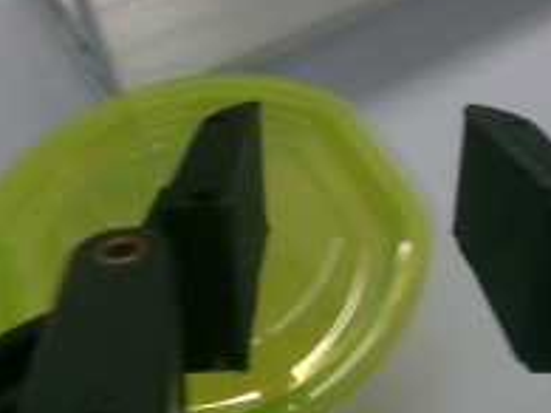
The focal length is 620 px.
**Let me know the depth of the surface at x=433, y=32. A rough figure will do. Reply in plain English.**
That's 0.28 metres.

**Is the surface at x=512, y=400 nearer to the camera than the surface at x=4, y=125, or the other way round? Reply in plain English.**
The surface at x=512, y=400 is in front.

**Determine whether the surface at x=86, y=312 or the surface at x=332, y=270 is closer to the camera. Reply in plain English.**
The nearer one is the surface at x=86, y=312.

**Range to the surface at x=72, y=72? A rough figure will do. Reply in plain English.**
The camera is 0.27 metres from the surface at x=72, y=72.

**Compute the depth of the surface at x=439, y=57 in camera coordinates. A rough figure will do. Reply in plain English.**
About 0.27 metres.

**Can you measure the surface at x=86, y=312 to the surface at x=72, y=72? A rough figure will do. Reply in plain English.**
It comes to 0.23 metres.

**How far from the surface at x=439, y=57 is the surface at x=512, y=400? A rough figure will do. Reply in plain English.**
The distance is about 0.15 metres.

